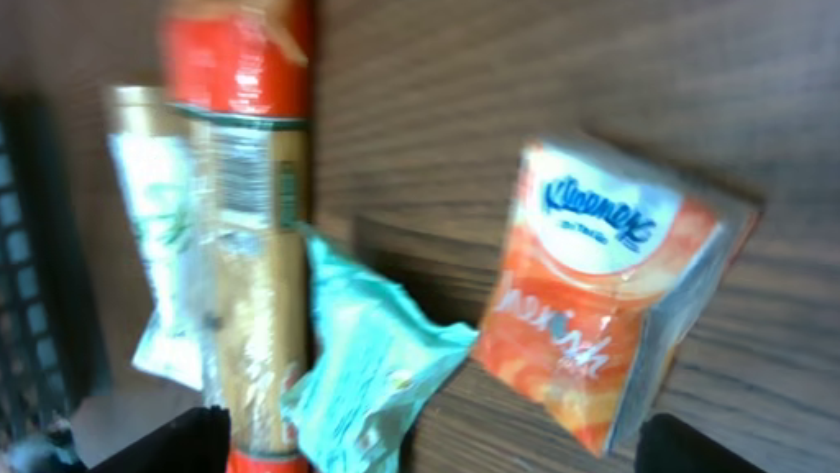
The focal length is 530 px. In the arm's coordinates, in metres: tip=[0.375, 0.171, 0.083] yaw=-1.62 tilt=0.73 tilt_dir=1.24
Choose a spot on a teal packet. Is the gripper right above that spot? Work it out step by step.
Teal packet: pixel (351, 406)
Where the gripper would land: (581, 337)
Gap right in the image ≈ -0.095 m
Gap up in the image ≈ -0.058 m
Image right, in the arm's axes = (cos(yaw), sin(yaw)) = (cos(-1.62), sin(-1.62)) = (-0.049, -0.999)
Image up, in the arm's axes = (-sin(yaw), cos(yaw)) = (0.999, -0.049)
Move = gap right · image right + gap up · image up = -0.095 · (-0.049, -0.999) + (-0.058) · (0.999, -0.049) = (-0.053, 0.098) m
New position = tip + move = (0.375, 0.171) + (-0.053, 0.098) = (0.322, 0.269) m
Length of the move = √((-0.053)² + 0.098²) = 0.111 m
Lined up (within 0.02 m)? 0.111 ≥ 0.02, so no
